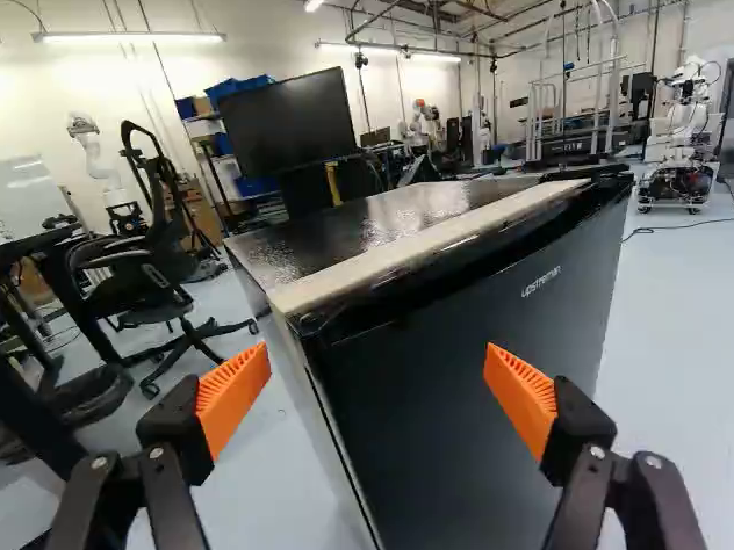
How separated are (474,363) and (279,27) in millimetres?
6078

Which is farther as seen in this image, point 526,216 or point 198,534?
point 526,216

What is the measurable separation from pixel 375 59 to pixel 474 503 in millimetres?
7556

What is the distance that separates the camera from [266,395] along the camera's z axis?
3.649 ft

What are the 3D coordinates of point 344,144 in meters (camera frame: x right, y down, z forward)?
(-0.226, -1.331, 2.929)

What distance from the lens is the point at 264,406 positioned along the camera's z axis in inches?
41.54

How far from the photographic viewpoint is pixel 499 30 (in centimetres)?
693.9

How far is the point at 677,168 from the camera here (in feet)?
7.079

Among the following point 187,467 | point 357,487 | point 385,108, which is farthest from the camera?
point 385,108

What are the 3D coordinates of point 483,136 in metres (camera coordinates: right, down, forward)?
(3.387, -3.979, 8.007)

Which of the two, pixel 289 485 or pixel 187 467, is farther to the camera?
pixel 289 485

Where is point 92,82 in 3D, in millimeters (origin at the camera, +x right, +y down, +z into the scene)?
(-3132, -2191, 3253)

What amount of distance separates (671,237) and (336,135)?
2.935m

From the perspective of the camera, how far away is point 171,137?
3.840 m

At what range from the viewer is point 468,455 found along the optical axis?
26.2cm

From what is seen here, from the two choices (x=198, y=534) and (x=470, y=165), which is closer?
(x=198, y=534)

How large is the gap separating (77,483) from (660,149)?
3447 millimetres

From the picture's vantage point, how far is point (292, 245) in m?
0.331

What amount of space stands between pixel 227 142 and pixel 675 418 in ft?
13.753

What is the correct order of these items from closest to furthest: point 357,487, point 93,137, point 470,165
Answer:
1. point 357,487
2. point 93,137
3. point 470,165

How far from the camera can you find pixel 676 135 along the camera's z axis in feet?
6.708

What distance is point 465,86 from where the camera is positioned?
25.873ft

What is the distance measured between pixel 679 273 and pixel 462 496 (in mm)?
2094
